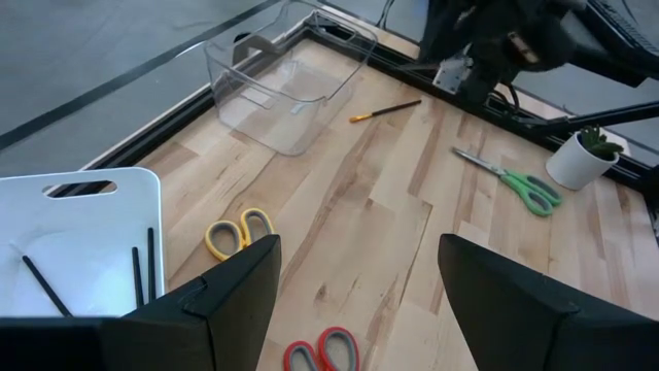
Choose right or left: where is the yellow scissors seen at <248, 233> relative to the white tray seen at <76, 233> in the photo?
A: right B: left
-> A: right
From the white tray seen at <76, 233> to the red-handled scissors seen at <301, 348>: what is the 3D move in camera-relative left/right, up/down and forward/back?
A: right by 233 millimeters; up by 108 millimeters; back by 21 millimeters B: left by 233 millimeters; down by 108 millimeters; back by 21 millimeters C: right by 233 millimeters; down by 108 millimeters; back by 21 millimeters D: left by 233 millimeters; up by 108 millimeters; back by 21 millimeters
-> C: right by 233 millimeters; down by 108 millimeters; back by 21 millimeters
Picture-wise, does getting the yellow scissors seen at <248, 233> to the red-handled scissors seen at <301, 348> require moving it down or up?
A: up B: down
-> B: down
